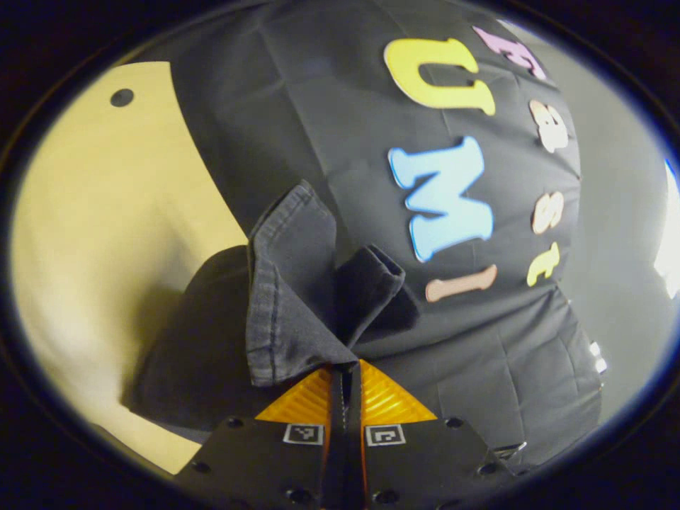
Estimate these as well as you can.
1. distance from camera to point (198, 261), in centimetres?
32.4 cm
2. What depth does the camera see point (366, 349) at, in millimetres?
966 mm
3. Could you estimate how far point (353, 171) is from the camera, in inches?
20.5 in
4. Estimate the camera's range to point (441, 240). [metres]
0.631 m
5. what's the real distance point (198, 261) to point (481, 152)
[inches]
30.1 in
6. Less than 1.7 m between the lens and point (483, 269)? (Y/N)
Y
